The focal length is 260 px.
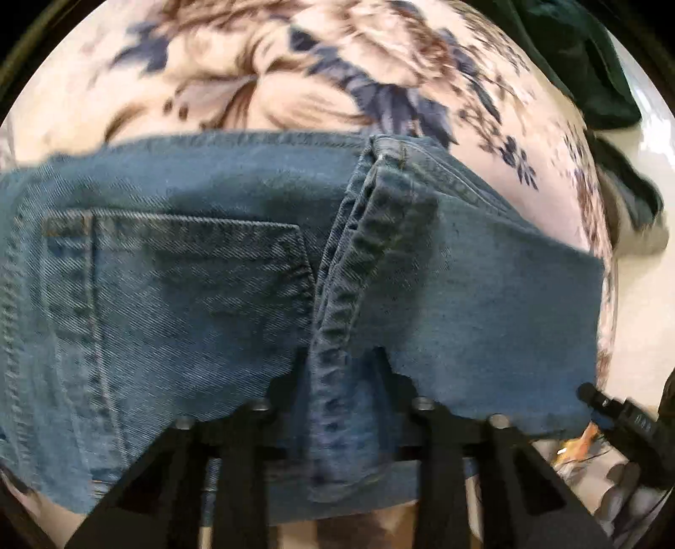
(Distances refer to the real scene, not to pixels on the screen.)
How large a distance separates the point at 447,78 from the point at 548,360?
0.259m

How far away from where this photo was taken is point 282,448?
60 millimetres

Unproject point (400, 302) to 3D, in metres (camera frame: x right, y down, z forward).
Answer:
(0.028, 0.008, 0.116)

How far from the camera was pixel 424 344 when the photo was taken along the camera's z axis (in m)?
0.124

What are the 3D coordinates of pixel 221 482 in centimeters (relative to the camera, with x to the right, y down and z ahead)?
(-2.8, 4.7, 4.2)

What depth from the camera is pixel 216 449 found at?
6.0 cm

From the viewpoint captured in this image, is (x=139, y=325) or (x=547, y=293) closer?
(x=139, y=325)

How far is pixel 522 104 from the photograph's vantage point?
215 mm

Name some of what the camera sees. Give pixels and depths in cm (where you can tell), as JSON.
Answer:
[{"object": "flowered bedspread", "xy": [274, 85], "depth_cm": 11.4}, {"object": "leg hems", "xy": [362, 236], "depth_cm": 10.5}, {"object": "dark green garment", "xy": [591, 63]}]

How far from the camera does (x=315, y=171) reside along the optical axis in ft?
0.355

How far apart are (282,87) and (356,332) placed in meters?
0.143

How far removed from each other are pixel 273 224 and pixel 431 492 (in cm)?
10.5

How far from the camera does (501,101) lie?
19.5 centimetres

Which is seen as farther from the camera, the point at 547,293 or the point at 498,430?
the point at 547,293

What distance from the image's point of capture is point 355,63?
132 mm

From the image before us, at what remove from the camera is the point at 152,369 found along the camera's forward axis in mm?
89

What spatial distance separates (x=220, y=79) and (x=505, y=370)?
25.5 cm

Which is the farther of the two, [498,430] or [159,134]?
[159,134]
